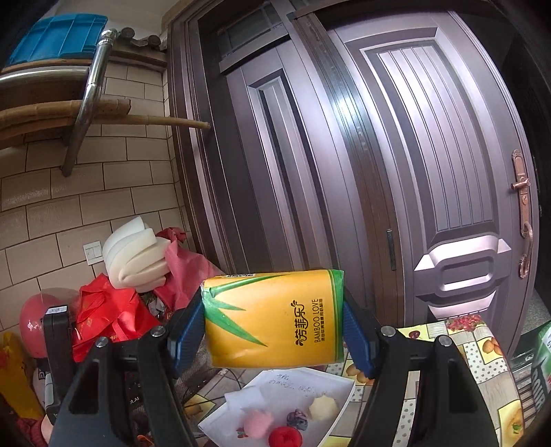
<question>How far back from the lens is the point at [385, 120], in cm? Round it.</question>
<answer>66 cm</answer>
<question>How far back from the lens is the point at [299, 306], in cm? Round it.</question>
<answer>9 cm</answer>
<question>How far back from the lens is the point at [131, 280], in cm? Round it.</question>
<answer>58 cm</answer>
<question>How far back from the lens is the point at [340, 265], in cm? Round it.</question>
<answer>88 cm</answer>
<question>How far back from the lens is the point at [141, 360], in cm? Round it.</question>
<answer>5 cm</answer>
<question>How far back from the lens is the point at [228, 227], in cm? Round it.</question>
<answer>91 cm</answer>
